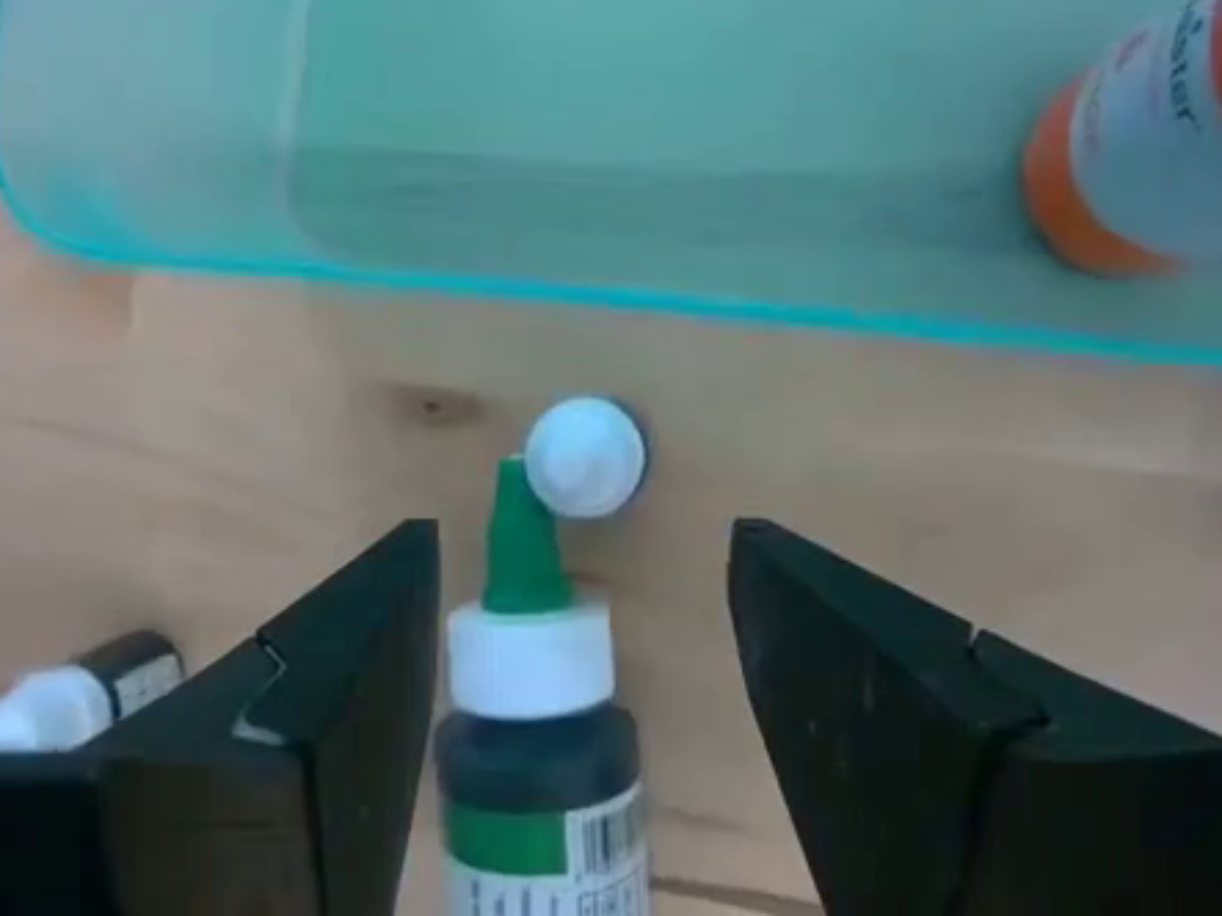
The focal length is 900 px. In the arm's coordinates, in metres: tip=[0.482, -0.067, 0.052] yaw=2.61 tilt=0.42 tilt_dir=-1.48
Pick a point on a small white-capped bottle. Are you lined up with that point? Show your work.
Small white-capped bottle: at (583, 453)
Where the gripper would land: (659, 515)
Offset right in the picture: about -0.009 m
Offset up in the picture: about 0.013 m
Picture right, in the arm's axes = (cos(yaw), sin(yaw)) = (cos(2.61), sin(2.61)) = (-0.862, 0.507)
Picture up, in the arm's axes = (-sin(yaw), cos(yaw)) = (-0.507, -0.862)
Move = offset right * picture right + offset up * picture up = -0.009 * (-0.862, 0.507) + 0.013 * (-0.507, -0.862) = (0.001, -0.016) m
Target = tip + move = (0.482, -0.067) + (0.001, -0.016) = (0.483, -0.083) m
Length of the move = sqrt(0.001^2 + (-0.016)^2) = 0.016 m
Lined up (within 0.02 m)? 0.016 < 0.02, so yes
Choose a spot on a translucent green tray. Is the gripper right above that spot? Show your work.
Translucent green tray: at (688, 186)
Where the gripper would land: (659, 515)
Offset right in the picture: about 0.004 m
Offset up in the picture: about 0.060 m
Picture right, in the arm's axes = (cos(yaw), sin(yaw)) = (cos(2.61), sin(2.61)) = (-0.862, 0.507)
Picture up, in the arm's axes = (-sin(yaw), cos(yaw)) = (-0.507, -0.862)
Move = offset right * picture right + offset up * picture up = 0.004 * (-0.862, 0.507) + 0.060 * (-0.507, -0.862) = (-0.034, -0.050) m
Target = tip + move = (0.482, -0.067) + (-0.034, -0.050) = (0.448, -0.117) m
Length of the move = sqrt((-0.034)^2 + (-0.050)^2) = 0.060 m
Lined up (within 0.02 m)? 0.060 >= 0.02, so no
